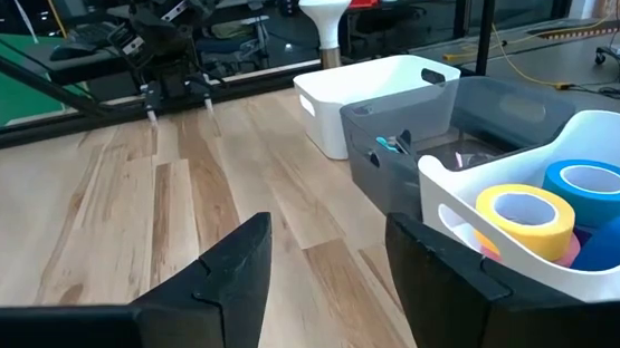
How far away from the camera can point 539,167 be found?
32.5 centimetres

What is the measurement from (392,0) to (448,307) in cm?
253.6

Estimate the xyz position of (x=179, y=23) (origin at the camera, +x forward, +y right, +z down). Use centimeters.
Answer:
(49.4, -18.4, -21.1)

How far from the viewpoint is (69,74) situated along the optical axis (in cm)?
91.9

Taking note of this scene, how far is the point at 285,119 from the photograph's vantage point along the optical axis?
1.941 feet

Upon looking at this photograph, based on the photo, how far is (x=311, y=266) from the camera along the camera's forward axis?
30.6cm

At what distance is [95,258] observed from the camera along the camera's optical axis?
338 millimetres

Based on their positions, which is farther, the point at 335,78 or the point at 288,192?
the point at 335,78

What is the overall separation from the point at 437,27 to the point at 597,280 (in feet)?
14.753

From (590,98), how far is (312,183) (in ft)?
9.648

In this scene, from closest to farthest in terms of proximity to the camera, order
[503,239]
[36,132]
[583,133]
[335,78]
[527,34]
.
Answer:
1. [503,239]
2. [583,133]
3. [335,78]
4. [36,132]
5. [527,34]

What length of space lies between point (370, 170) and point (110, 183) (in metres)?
0.339

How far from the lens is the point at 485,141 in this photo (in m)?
0.448

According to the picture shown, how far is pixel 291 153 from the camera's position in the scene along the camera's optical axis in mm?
487

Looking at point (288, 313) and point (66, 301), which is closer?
point (288, 313)

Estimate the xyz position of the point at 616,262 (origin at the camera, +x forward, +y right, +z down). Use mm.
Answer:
(209, 173, 50)

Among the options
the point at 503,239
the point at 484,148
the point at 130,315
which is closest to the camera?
the point at 130,315

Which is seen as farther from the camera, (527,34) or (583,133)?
(527,34)

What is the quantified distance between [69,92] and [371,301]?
62.8 cm

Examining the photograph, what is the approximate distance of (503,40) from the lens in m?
3.934

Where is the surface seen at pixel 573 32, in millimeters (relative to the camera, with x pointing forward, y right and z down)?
(3899, 2843, -1527)

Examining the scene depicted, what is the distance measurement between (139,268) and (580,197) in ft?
1.183

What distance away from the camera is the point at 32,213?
0.417 metres
